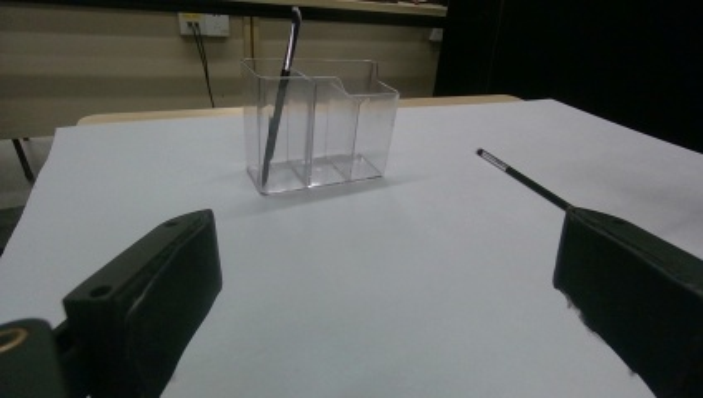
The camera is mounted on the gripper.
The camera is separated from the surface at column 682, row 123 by 38.6 inches.
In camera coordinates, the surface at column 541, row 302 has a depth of 9.4 inches.
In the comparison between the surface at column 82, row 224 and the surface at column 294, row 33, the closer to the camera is the surface at column 82, row 224.
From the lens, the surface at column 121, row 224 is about 10.2 inches away.
